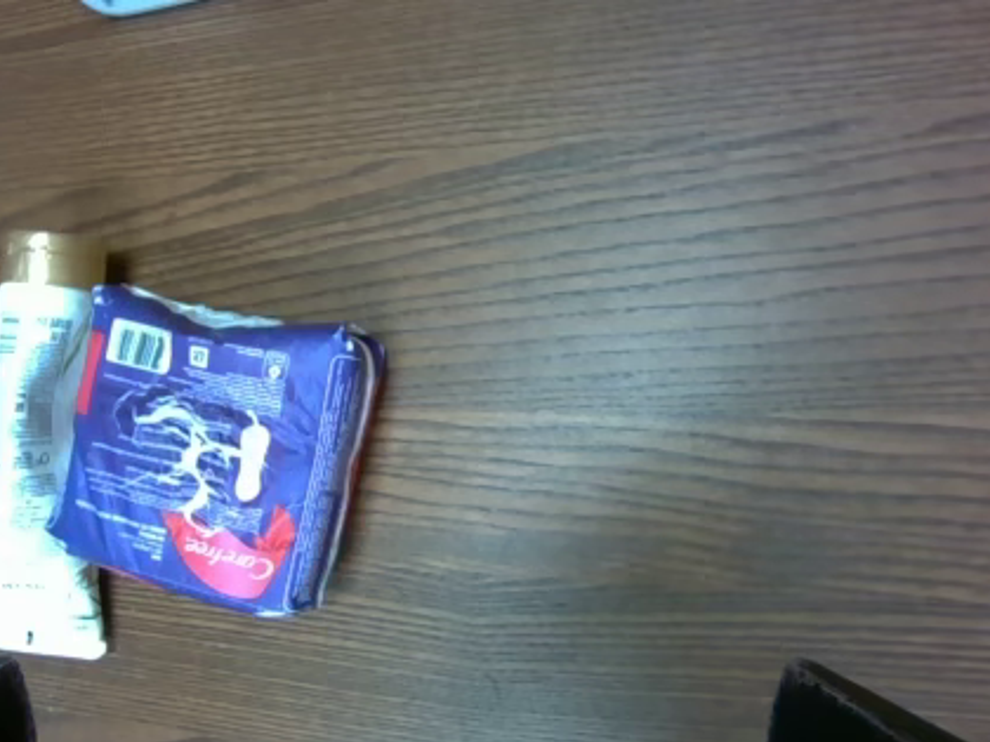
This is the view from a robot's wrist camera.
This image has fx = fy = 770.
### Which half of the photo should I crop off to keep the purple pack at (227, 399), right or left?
right

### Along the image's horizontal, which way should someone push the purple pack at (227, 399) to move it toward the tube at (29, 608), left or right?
left

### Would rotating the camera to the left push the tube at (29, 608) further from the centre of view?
no

